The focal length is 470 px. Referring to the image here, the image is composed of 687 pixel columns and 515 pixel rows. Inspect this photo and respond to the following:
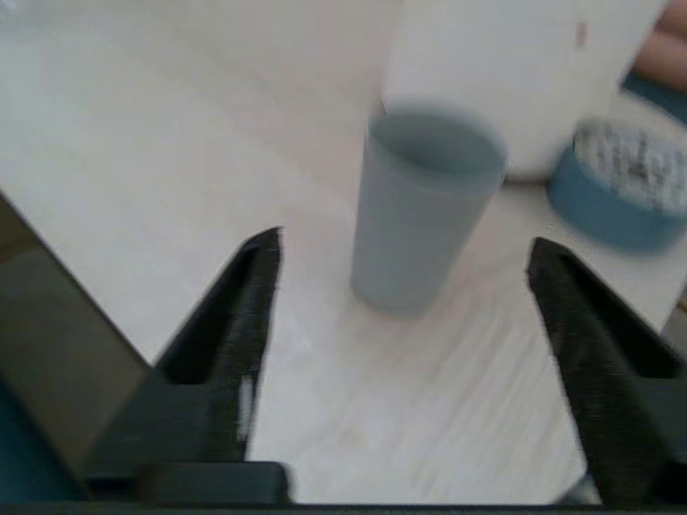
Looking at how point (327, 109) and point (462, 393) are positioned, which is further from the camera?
point (327, 109)

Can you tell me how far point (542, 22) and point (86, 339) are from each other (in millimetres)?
1176

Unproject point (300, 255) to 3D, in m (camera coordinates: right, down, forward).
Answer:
(-0.032, -0.002, 0.357)

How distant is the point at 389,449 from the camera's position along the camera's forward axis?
0.846ft

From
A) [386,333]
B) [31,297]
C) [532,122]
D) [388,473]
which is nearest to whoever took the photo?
[388,473]

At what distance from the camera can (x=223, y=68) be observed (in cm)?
56.3

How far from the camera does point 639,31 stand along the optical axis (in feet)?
1.17

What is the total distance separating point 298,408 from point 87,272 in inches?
6.93

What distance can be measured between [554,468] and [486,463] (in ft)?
0.13

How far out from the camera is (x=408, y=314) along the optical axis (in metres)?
0.33

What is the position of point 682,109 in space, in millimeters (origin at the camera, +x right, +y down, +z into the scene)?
(825, -362, 1095)

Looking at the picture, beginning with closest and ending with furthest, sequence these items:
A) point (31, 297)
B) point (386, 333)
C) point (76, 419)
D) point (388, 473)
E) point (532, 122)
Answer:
point (388, 473), point (386, 333), point (532, 122), point (76, 419), point (31, 297)

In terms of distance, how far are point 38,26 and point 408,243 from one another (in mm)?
580

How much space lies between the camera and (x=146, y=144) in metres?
0.44

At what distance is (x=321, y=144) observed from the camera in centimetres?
46.6

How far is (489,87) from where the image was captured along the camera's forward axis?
1.245 feet

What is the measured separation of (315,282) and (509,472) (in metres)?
0.17

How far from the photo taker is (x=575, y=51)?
34.9cm

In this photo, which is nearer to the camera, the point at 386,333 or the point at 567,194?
the point at 386,333

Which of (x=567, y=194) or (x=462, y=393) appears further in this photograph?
(x=567, y=194)

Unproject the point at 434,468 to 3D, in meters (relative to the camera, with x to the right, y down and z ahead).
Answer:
(0.050, 0.116, 0.252)

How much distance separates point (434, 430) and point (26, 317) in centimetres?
123.0

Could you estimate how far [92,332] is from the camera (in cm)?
116.1
